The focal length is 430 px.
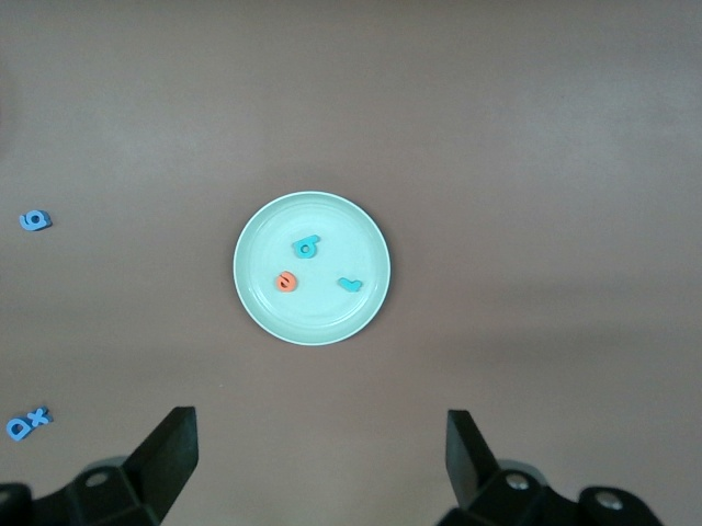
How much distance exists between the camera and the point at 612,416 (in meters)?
0.589

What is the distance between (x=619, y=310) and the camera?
1.853 feet

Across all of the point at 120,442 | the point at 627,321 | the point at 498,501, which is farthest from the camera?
the point at 120,442

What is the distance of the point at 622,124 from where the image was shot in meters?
0.527

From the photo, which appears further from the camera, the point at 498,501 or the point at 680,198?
the point at 680,198

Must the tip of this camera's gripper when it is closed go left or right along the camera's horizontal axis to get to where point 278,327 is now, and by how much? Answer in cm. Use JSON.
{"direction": "left", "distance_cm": 9.0}

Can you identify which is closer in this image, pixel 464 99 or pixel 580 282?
pixel 464 99

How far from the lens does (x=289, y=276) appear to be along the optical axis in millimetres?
557

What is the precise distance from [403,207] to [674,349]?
0.418 metres

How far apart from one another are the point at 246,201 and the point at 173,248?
0.384 feet

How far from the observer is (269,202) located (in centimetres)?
54.9

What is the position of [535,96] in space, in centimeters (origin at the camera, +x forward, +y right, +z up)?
(52.3, 22.6, 20.8)

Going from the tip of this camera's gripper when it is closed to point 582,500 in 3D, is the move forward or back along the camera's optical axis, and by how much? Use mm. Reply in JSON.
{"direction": "back", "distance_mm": 66}

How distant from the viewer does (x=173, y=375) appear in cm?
59.1

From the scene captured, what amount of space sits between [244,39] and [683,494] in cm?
86.2

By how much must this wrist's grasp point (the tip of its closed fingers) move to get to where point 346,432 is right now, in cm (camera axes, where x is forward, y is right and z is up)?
(43.6, 0.0, -17.8)

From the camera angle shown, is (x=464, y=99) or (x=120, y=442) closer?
(x=464, y=99)

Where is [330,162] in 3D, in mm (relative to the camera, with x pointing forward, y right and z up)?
(540, -29, 130)

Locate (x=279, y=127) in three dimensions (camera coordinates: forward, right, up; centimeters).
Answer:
(53.4, -9.4, 17.3)

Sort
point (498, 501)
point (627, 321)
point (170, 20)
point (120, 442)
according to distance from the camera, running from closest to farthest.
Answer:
point (498, 501), point (170, 20), point (627, 321), point (120, 442)

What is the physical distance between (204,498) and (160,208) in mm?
425

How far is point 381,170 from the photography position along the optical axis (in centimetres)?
54.0

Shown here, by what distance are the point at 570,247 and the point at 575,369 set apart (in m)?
0.171

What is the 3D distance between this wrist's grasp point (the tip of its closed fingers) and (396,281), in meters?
0.407

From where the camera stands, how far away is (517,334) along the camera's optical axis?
0.572 meters

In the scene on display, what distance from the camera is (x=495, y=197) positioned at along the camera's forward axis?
1.784 feet

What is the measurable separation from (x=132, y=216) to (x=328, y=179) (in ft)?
0.864
